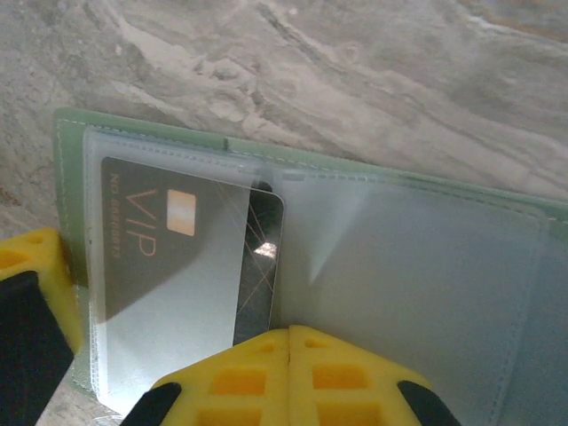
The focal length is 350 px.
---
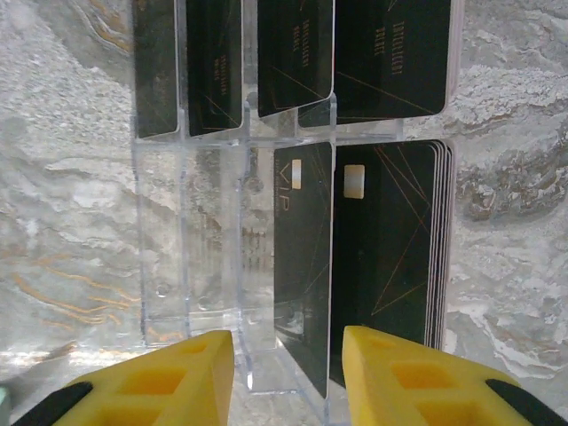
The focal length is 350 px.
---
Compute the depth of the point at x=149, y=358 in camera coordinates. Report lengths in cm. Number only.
7.4
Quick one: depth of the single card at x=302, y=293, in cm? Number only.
12.8
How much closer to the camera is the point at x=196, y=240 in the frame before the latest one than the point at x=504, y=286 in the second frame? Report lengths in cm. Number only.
13.8
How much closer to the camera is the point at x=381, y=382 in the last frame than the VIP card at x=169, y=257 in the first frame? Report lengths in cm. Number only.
4.1
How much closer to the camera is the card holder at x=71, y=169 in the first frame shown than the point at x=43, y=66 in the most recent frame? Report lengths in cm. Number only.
6.0
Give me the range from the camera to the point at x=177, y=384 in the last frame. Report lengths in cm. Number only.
7.2
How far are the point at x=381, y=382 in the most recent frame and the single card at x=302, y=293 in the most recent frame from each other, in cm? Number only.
6.6
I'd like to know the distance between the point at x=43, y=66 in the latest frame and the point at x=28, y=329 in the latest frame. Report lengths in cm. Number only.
14.0
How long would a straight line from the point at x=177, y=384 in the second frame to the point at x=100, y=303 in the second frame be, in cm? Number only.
14.6
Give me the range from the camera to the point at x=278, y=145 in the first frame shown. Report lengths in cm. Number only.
8.7
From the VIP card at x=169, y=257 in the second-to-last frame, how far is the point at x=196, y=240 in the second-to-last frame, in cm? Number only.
1.2
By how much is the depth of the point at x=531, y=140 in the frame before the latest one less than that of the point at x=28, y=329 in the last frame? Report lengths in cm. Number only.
12.0
